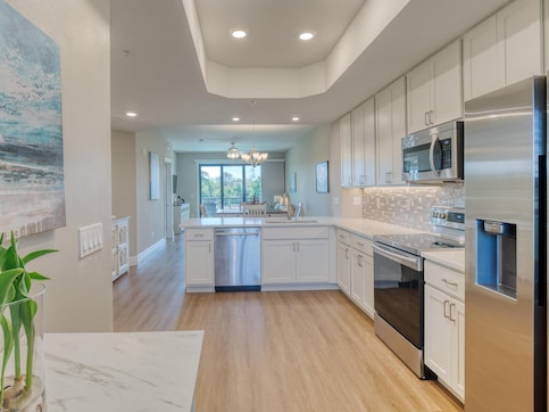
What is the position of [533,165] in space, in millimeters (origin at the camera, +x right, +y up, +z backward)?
(1012, 162, -1418)

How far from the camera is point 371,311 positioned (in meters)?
3.35

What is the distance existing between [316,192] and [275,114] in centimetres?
257

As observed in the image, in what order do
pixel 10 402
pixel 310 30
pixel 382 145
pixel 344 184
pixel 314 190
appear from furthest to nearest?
1. pixel 314 190
2. pixel 344 184
3. pixel 382 145
4. pixel 310 30
5. pixel 10 402

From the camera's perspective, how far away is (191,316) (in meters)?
3.49

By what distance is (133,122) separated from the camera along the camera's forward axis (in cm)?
502

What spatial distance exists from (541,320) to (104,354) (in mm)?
1604

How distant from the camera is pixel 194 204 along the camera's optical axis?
1133 centimetres

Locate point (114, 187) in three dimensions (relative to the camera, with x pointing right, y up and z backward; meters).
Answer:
(-2.75, 0.32, -5.58)

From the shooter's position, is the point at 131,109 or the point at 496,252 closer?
the point at 496,252

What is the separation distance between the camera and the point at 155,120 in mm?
4922

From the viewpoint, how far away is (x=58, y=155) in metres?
1.10

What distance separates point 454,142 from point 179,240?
285 inches

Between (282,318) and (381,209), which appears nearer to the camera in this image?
(282,318)

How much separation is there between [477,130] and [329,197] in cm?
434

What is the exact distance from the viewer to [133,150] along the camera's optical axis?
18.7ft

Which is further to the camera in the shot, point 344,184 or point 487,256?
point 344,184

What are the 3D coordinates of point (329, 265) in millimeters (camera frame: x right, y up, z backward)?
(671, -745, -4376)

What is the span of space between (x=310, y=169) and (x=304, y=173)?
0.79 m

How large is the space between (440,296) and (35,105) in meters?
2.33

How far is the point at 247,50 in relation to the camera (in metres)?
3.38

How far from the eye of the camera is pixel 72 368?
83 centimetres

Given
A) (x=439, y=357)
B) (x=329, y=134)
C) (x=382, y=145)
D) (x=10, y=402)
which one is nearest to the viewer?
(x=10, y=402)
